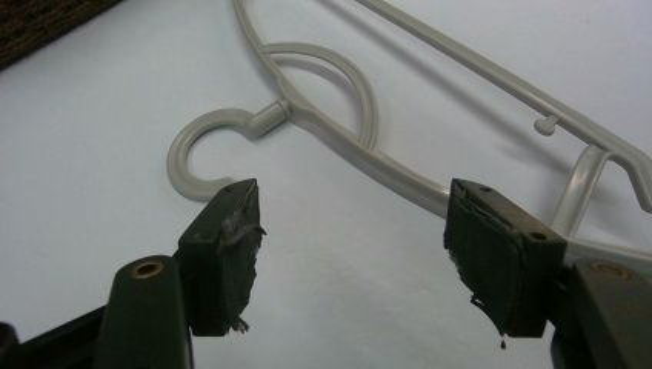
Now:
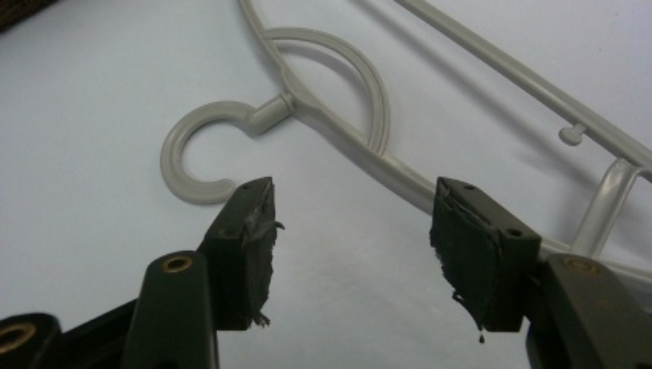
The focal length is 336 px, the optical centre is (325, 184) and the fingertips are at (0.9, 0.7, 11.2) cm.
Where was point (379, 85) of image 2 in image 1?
[368, 90]
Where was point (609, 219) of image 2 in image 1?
[583, 201]
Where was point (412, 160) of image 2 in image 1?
[402, 156]
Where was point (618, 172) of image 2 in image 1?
[590, 158]
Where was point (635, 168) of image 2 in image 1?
[605, 152]
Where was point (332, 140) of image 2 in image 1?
[326, 141]
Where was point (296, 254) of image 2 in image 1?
[289, 250]
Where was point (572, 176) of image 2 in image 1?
[548, 163]
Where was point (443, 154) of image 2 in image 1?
[430, 150]
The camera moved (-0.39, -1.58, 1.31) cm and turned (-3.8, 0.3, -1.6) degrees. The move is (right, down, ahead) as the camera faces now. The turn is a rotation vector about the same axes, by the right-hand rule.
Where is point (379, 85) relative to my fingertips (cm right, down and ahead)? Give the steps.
Same point in image 1: (368, 90)
Lens distortion: small
Without the rotation = (368, 90) rotated by (3.8, -0.3, 1.6) degrees = (370, 67)
Disparity in y = 67 - 85 = -18 px
Pixels from centre = 67 - 184 = -117 px
Depth = (focal length * move down - pixels from centre * move ahead) / disparity = (336 * (-1.58) - (-117) * 1.31) / (-18) = (-530.88 - (-153.27)) / (-18) = -377.61 / (-18) = 21.0 cm
Right of the camera = (x - centre x) * depth / focal length = (379 - 325) * 21.0 / 336 = 3.4 cm
Down from the camera = (y - centre y) * depth / focal length = (85 - 184) * 21.0 / 336 = -6.2 cm
From the fingertips = (right, down, depth) - fingertips = (3.4, -6.2, 21.0) - (0.9, 0.7, 11.2) = (2.5, -6.9, 9.8) cm
If I closed now, would that point be between the fingertips? no
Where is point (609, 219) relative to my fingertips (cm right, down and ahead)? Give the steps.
Same point in image 1: (583, 201)
Lens distortion: small
Without the rotation = (583, 201) rotated by (3.8, -0.3, 1.6) degrees = (579, 186)
Disparity in y = 186 - 219 = -33 px
Pixels from centre = 186 - 184 = 2 px
Depth = (focal length * move down - pixels from centre * move ahead) / disparity = (336 * (-1.58) - 2 * 1.31) / (-33) = (-530.88 - 2.62) / (-33) = -533.5 / (-33) = 16.2 cm
Right of the camera ≈ 13.9 cm
Down from the camera ≈ 1.7 cm
From the fingertips = (right, down, depth) - fingertips = (13.9, 1.7, 16.2) - (0.9, 0.7, 11.2) = (13.0, 1.0, 5.0) cm
If I closed now, would that point be between the fingertips? no
